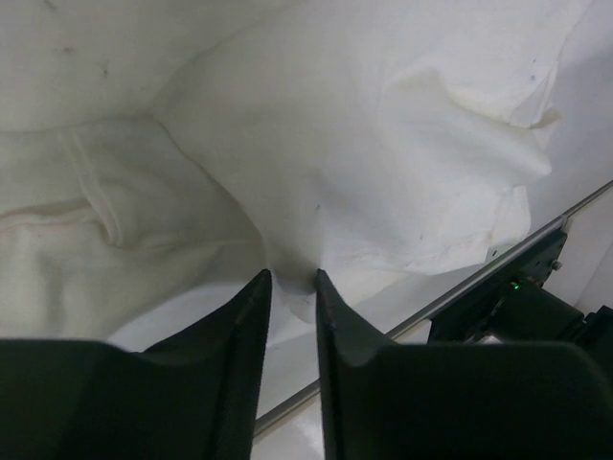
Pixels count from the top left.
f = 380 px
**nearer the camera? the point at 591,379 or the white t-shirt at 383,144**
point at 591,379

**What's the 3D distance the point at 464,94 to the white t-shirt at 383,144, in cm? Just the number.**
4.8

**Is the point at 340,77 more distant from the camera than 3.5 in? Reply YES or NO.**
YES

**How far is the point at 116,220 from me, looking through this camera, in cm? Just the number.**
11.4

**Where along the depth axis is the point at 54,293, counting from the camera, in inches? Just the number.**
4.5

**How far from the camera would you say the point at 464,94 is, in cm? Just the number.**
16.8

